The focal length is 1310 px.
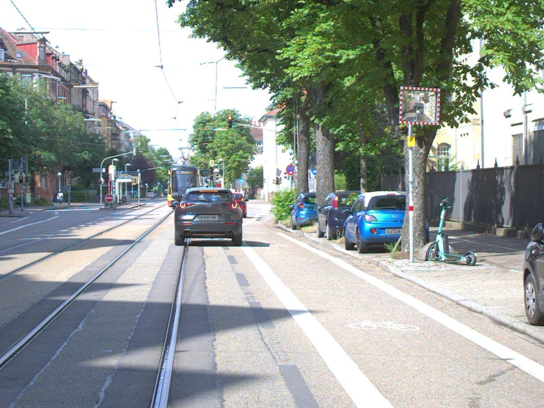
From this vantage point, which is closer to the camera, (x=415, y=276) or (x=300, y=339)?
(x=300, y=339)

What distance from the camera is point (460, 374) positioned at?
11400 millimetres

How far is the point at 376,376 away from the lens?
36.0ft

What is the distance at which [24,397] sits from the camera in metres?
9.58

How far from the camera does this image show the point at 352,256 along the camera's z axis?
30259mm

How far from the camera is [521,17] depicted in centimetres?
2349

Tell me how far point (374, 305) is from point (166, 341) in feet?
17.7

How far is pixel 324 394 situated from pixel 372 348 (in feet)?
10.1

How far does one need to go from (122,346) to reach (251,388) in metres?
2.84

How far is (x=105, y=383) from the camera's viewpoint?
10.2m

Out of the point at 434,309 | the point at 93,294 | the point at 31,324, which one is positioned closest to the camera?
the point at 31,324

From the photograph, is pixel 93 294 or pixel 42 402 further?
pixel 93 294

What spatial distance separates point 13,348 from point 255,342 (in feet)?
7.80

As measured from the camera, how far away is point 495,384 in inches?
425

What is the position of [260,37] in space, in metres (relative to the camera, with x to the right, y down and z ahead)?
(-0.41, -6.28, 49.57)

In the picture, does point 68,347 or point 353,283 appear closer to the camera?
point 68,347

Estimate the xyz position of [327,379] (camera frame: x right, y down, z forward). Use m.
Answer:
(0.45, 1.43, 10.69)

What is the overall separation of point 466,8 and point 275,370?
685 inches

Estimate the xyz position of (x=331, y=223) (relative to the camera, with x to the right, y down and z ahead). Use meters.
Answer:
(1.89, 0.62, 41.51)

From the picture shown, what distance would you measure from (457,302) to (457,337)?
4593mm

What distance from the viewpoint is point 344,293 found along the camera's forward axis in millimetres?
19578

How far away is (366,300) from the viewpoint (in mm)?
18369

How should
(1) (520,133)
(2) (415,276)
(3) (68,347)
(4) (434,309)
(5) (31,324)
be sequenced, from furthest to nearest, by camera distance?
1. (1) (520,133)
2. (2) (415,276)
3. (4) (434,309)
4. (5) (31,324)
5. (3) (68,347)
